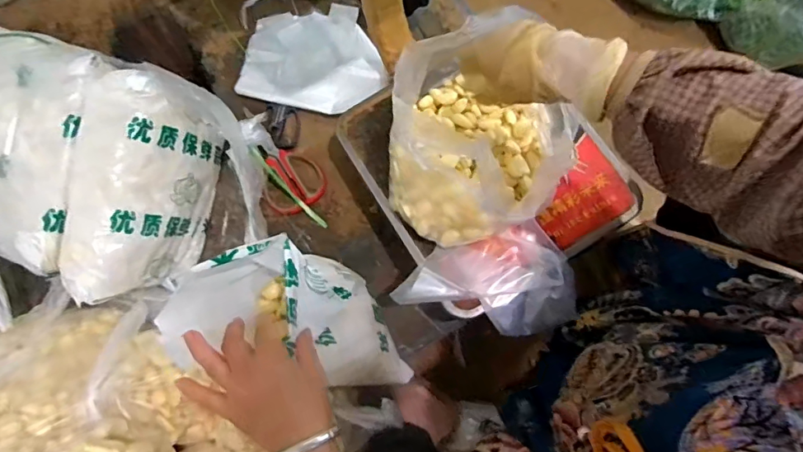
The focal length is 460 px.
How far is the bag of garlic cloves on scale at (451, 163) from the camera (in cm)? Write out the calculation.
Endpoints: (478, 15), (478, 241)
Physical size ≈ 26.9 cm
Apparent size = 241 - 15 = 226 px
Depth = focal length × physical size / apparent size = 460 × 26.9 / 226 = 54.8 cm
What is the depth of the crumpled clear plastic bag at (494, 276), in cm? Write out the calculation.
Endpoints: (397, 303), (563, 253)
Physical size ≈ 21.7 cm
Apparent size = √((563 - 397)² + (303 - 253)²) = 173 px
Depth = focal length × physical size / apparent size = 460 × 21.7 / 173 = 57.7 cm
